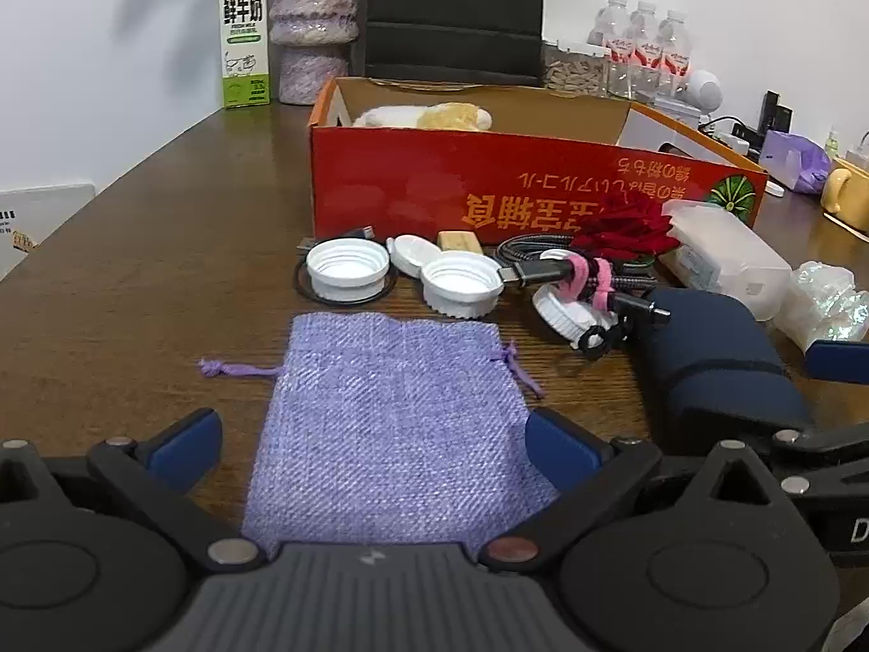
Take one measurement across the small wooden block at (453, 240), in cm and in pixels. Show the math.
Real span ≈ 2.4 cm
Endpoints: (437, 239), (480, 243)
Span in the image = sqrt((480 - 437)^2 + (243 - 239)^2) = 43 px
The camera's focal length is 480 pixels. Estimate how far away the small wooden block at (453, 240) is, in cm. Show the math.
Depth = focal length * real span / span in the image = 480 * 2.4 / 43 = 26.8 cm
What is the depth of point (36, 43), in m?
0.68
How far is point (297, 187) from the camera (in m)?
0.37
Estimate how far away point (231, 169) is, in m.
0.41
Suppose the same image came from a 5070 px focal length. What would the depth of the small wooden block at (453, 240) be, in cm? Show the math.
Depth = focal length * real span / span in the image = 5070 * 2.4 / 43 = 283.0 cm
